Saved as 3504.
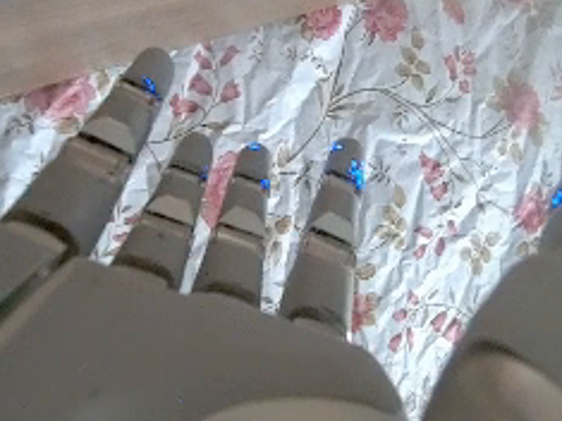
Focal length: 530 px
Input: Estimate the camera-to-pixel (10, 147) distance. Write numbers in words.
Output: twenty inches
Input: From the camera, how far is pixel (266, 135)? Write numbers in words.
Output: twenty-three inches
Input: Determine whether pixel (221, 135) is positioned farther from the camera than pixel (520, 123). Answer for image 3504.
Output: no
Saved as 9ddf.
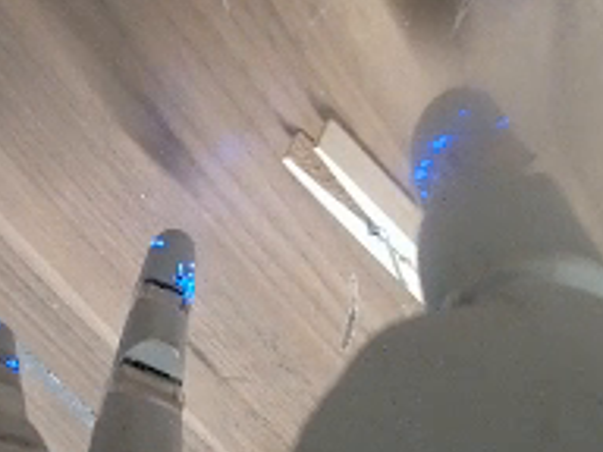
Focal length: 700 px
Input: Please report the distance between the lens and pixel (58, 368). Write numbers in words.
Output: thirteen inches
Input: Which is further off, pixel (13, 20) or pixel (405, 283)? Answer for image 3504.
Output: pixel (405, 283)
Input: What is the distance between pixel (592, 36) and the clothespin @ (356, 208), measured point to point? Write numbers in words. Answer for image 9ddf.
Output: three inches
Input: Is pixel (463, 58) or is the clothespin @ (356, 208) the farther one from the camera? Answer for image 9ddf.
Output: the clothespin @ (356, 208)
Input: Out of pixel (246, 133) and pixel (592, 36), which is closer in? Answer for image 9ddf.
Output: pixel (592, 36)
